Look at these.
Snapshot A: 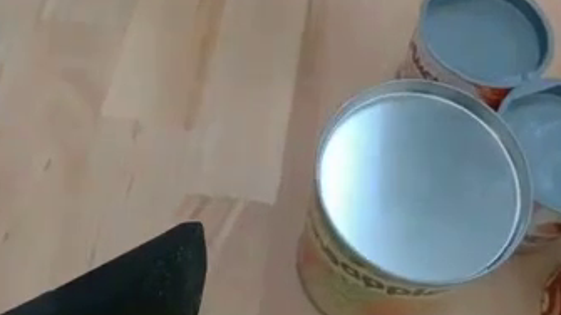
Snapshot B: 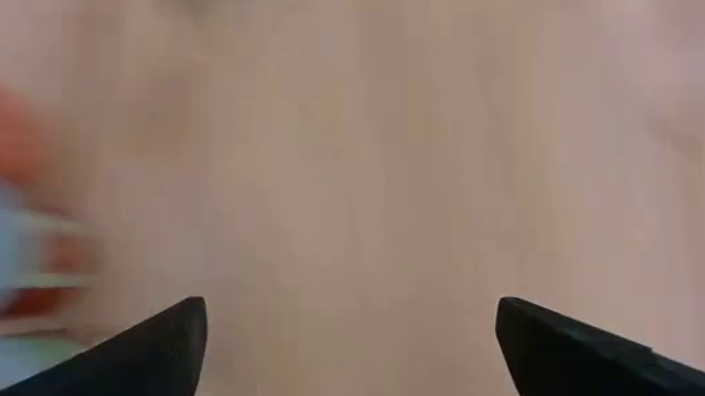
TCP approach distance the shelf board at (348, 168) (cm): 9
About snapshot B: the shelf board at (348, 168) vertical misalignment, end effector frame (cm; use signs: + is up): 2
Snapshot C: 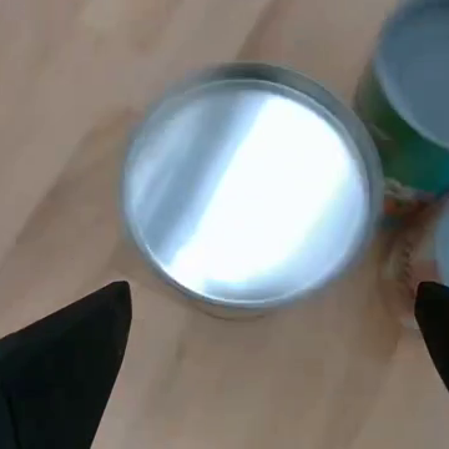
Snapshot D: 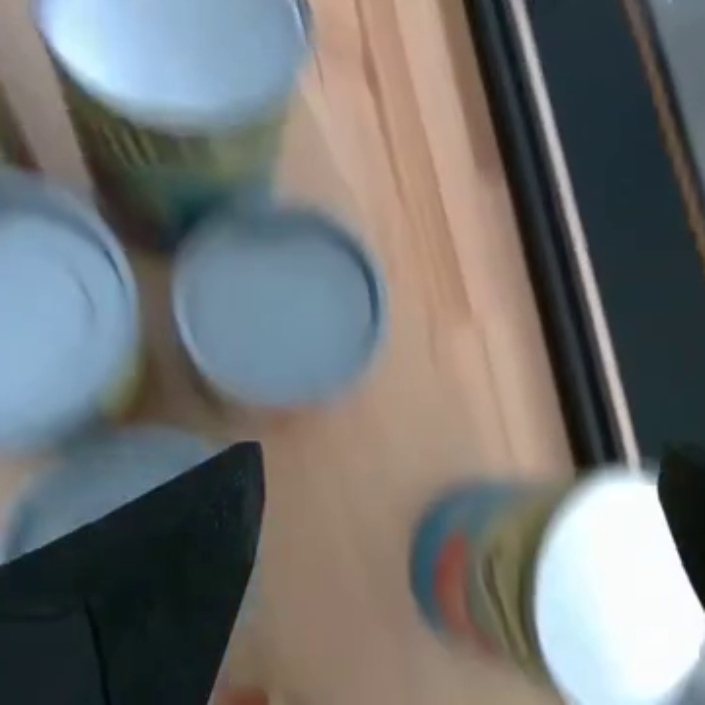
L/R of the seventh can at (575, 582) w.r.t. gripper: right
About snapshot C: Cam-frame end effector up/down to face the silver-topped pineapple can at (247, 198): up
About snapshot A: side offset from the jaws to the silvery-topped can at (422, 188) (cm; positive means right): 1
